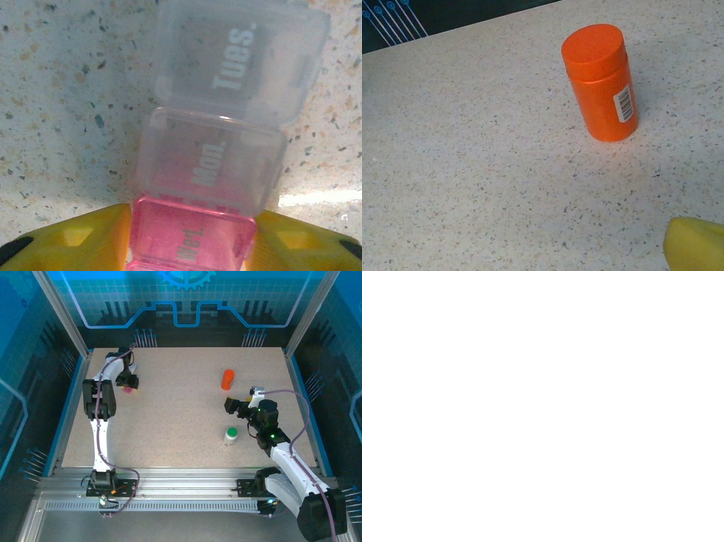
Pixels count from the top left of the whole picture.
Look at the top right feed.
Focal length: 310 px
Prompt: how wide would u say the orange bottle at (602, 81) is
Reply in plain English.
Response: I'd say 0.050 m.

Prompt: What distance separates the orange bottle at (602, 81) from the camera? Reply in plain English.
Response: 0.251 m.

